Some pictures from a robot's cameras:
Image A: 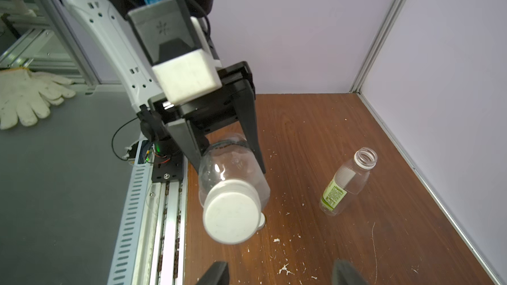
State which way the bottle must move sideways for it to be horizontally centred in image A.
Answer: Left
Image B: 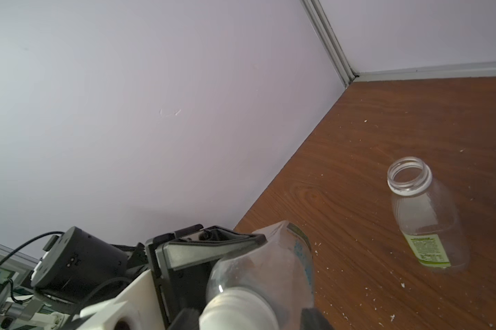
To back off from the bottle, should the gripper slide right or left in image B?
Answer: Left
